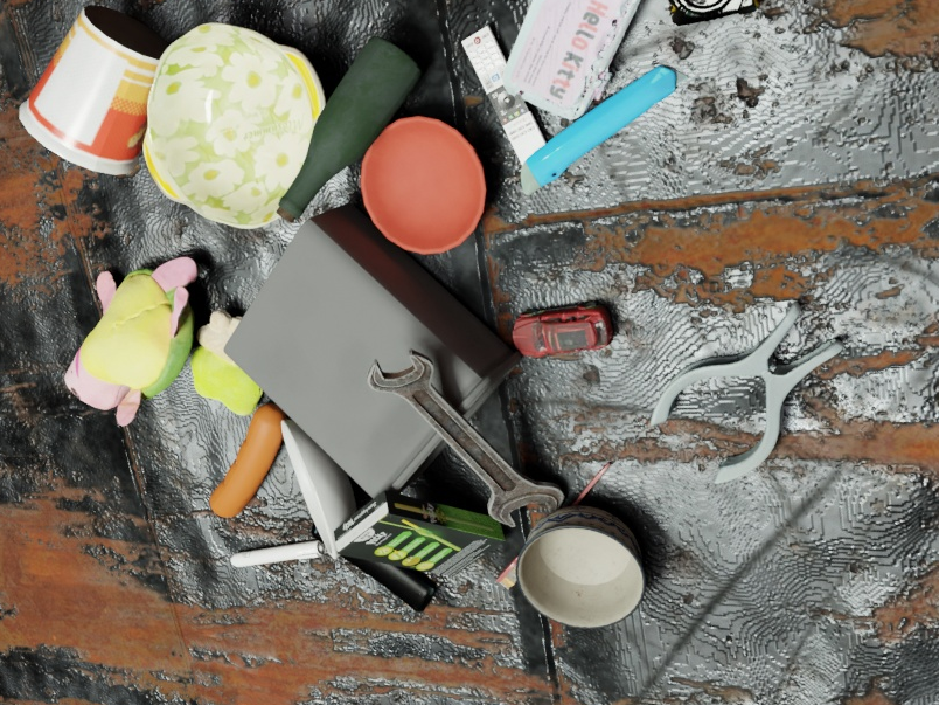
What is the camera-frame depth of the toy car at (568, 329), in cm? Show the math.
Edge pixels: (512, 338), (613, 323)
Physical size across the line of sight ~ 9.0 cm
Size in pixels = sqrt((613 - 512)**2 + (338 - 323)**2) = 102 px
Focal length ~ 1070 px
Distance from the camera = focal length * physical size / size in pixels = 1070 * 9.0 / 102 = 94.4 cm
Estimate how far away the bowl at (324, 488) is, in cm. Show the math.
Edge pixels: (284, 420), (335, 556)
Physical size across the line of sight ~ 14.8 cm
Size in pixels = sqrt((335 - 284)**2 + (556 - 420)**2) = 145 px
Distance from the camera = focal length * physical size / size in pixels = 1070 * 14.8 / 145 = 109.2 cm
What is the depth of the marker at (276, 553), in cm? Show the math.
Edge pixels: (229, 560), (323, 548)
Physical size across the line of sight ~ 10.7 cm
Size in pixels = sqrt((323 - 229)**2 + (560 - 548)**2) = 95 px
Distance from the camera = focal length * physical size / size in pixels = 1070 * 10.7 / 95 = 120.5 cm
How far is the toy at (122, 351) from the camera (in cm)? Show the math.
Edge pixels: (179, 256), (121, 426)
Physical size across the line of sight ~ 19.3 cm
Size in pixels = sqrt((179 - 121)**2 + (426 - 256)**2) = 180 px
Distance from the camera = focal length * physical size / size in pixels = 1070 * 19.3 / 180 = 114.7 cm
